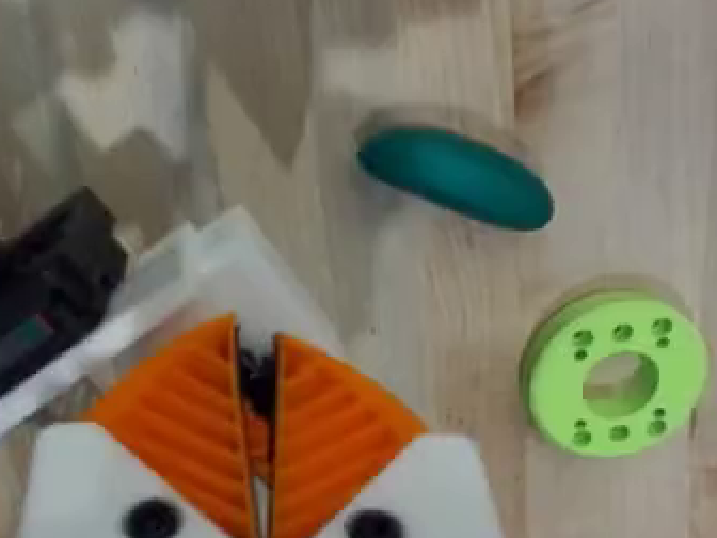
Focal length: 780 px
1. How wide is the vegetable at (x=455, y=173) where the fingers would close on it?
about 3.2 centimetres
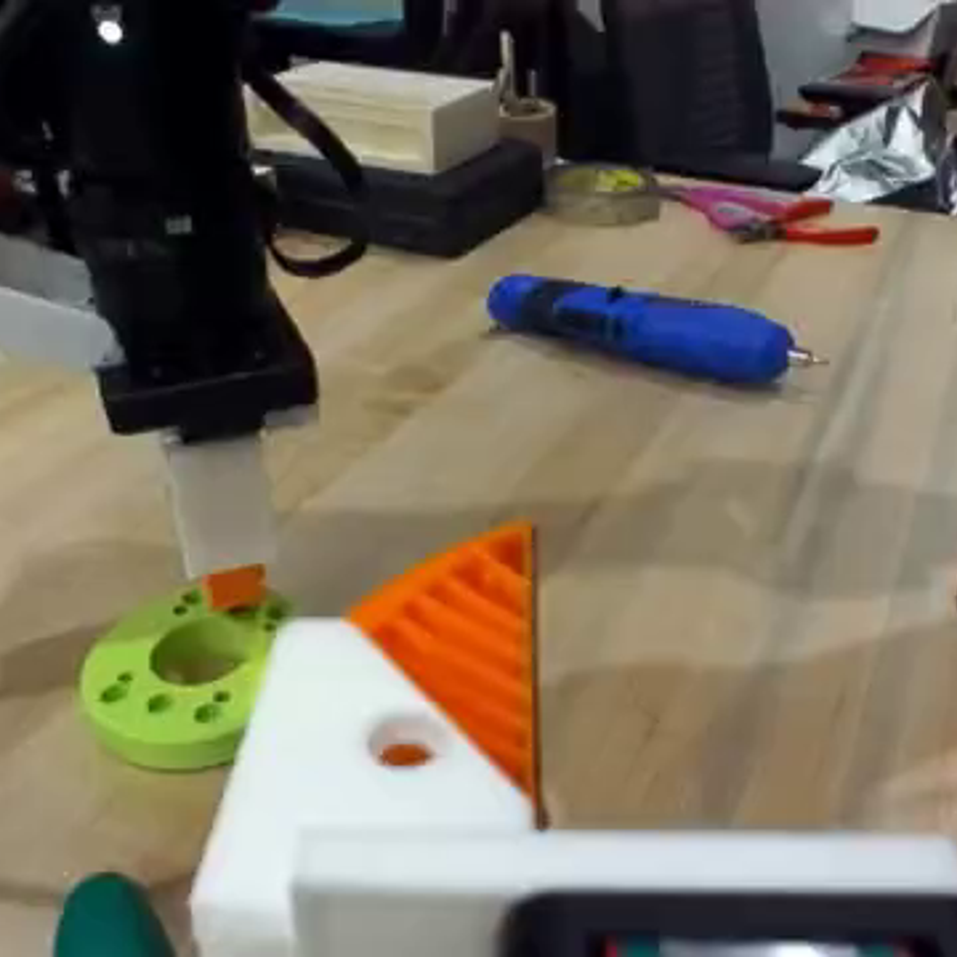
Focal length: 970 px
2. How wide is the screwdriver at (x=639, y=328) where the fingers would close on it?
about 4.7 centimetres
